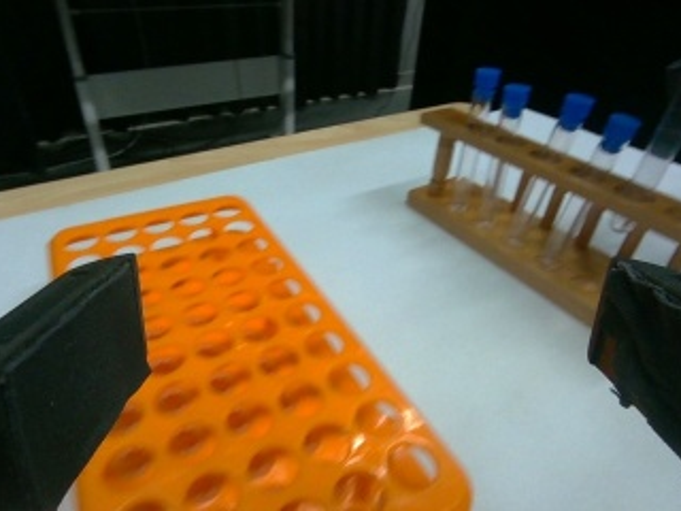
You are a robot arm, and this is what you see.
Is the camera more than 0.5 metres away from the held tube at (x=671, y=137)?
No
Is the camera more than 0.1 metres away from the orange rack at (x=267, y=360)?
Yes
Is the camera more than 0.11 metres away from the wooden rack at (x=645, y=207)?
Yes
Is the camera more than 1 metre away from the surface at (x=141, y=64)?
Yes
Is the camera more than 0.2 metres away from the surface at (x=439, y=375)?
Yes
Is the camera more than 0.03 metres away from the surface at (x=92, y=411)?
Yes
